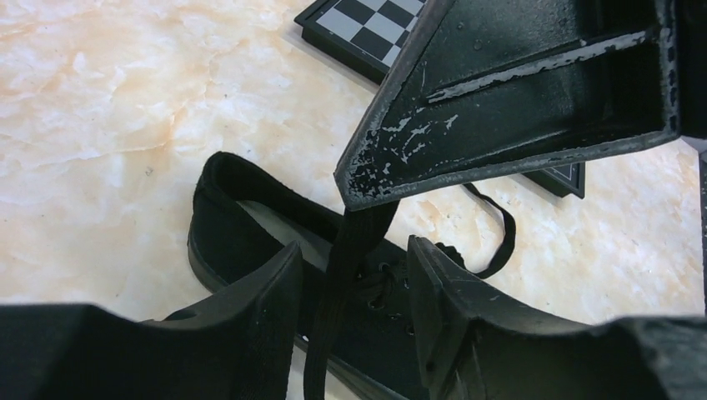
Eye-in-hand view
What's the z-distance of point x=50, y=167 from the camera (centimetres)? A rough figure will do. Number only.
21
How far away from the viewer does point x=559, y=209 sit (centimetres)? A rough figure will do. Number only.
35
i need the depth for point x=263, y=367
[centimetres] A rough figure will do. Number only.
8
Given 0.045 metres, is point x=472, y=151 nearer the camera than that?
No.
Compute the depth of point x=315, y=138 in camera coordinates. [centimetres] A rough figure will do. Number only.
29
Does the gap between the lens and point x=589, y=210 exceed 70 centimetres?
No.
